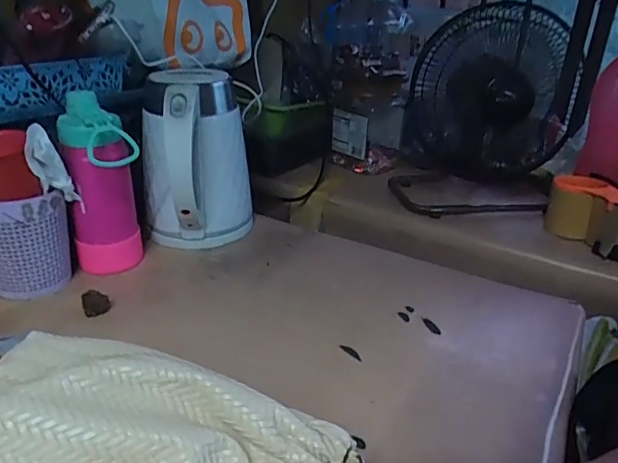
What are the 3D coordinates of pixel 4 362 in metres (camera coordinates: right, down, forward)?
(-0.205, 0.088, 0.348)

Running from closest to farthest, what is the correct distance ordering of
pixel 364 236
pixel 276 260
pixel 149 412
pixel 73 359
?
pixel 149 412
pixel 73 359
pixel 276 260
pixel 364 236

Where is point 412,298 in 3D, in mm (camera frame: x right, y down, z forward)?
(119, 77, 592)

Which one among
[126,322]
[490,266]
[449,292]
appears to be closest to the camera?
[126,322]

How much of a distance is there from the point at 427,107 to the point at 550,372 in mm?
612

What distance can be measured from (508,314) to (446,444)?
213mm

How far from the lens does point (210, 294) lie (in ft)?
1.954

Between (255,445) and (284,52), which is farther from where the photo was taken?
(284,52)

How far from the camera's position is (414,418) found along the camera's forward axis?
1.435ft

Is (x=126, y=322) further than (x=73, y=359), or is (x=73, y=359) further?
(x=126, y=322)

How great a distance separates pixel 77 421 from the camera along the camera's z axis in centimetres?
29.7

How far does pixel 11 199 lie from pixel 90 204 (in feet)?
0.272

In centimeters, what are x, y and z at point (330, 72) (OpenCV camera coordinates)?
(4.1, -30.6, 99.8)

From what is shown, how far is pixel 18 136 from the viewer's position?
1.743 ft

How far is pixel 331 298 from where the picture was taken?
0.601m

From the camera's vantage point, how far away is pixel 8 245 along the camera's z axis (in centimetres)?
54.4

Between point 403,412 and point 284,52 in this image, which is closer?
point 403,412

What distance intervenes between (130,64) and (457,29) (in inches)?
19.65

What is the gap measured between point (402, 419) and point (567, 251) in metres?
0.488

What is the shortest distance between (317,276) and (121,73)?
0.390m

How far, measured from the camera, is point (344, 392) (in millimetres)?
463

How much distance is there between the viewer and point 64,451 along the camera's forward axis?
0.945 feet

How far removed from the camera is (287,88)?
105.2cm
